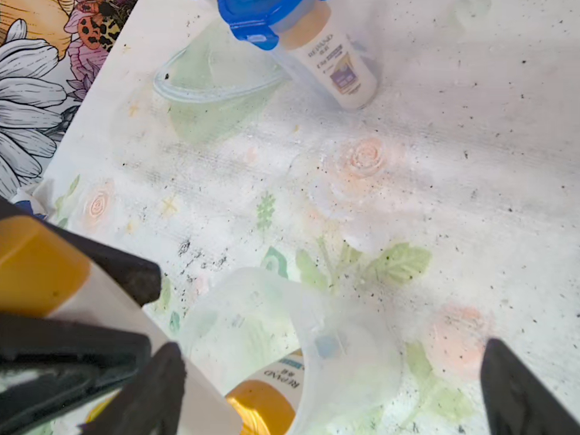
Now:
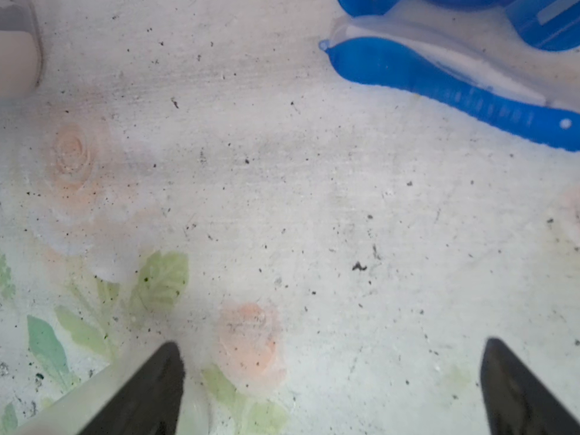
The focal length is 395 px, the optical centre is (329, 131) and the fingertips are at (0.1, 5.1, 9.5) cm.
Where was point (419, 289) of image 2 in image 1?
out of view
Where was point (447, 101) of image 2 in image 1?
out of view
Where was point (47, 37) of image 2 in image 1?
[383, 85]
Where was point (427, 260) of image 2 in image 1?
out of view
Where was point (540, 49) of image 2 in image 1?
out of view
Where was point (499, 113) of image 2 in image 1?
out of view
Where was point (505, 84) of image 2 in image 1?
out of view
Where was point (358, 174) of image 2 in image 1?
out of view
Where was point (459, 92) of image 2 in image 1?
out of view
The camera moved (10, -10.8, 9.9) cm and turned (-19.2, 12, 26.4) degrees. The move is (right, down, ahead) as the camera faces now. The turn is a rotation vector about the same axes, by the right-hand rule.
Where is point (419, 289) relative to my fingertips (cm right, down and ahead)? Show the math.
Match in image 1: out of view, so can't triangulate
Depth by eye ≈ 17.5 cm
Right of the camera ≈ 4.0 cm
Down from the camera ≈ 6.5 cm
From the fingertips = (right, down, depth) − fingertips = (4.0, 6.5, 17.5) − (0.1, 5.1, 9.5) = (3.9, 1.4, 8.0) cm
Between the fingers? no
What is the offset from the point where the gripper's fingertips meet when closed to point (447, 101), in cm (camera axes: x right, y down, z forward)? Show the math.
Match in image 1: out of view, so can't triangulate
Depth by eye ≈ 15.5 cm
Right of the camera = (x − centre x) × depth / focal length = (447 − 329) × 15.5 / 395 = 4.6 cm
Down from the camera = (y − centre y) × depth / focal length = (101 − 131) × 15.5 / 395 = -1.2 cm
From the fingertips = (right, down, depth) − fingertips = (4.6, -1.2, 15.5) − (0.1, 5.1, 9.5) = (4.5, -6.3, 6.0) cm
Between the fingers? no
